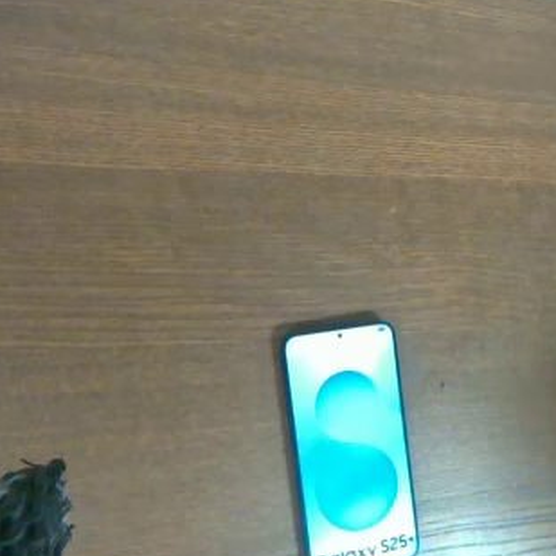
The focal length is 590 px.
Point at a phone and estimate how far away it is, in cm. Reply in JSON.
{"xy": [340, 367], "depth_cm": 37.2}
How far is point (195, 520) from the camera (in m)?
0.349
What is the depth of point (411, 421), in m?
0.397
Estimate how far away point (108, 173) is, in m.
0.340
